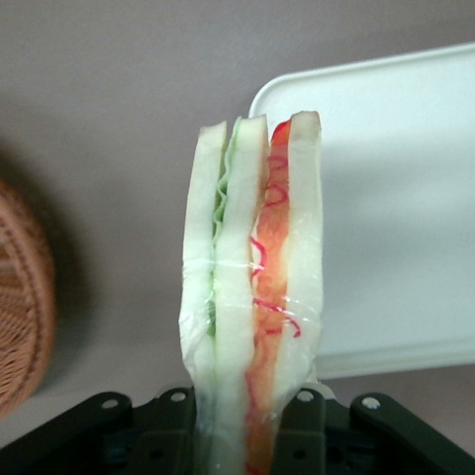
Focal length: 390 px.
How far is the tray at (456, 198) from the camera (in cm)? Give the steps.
Actual size ≈ 27.5 cm
Edge pixels: (420, 53), (473, 362)
Size in pixels = sqrt((473 - 420)^2 + (362 - 53)^2) = 314 px
Depth = focal length * actual size / size in pixels = 390 * 27.5 / 314 = 34.2 cm
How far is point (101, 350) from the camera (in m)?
0.372
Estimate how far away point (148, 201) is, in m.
0.324
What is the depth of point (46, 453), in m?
0.092
